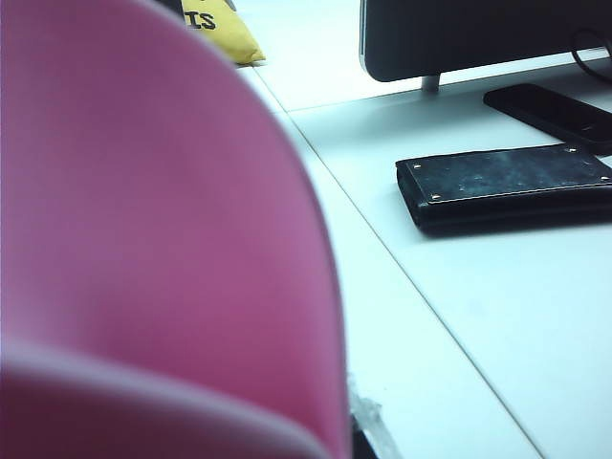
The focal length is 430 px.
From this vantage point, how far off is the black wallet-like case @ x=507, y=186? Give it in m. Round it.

Estimated at 0.34 metres.

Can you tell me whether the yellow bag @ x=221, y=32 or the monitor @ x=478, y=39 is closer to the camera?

Looks like the monitor.

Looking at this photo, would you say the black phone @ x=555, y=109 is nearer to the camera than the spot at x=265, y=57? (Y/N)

Y.

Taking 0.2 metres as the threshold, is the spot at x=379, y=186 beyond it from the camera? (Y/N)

Y.

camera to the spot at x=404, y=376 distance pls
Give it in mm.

Around 243 millimetres.

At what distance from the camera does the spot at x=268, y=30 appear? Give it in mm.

The camera is 852 millimetres from the spot at x=268, y=30.

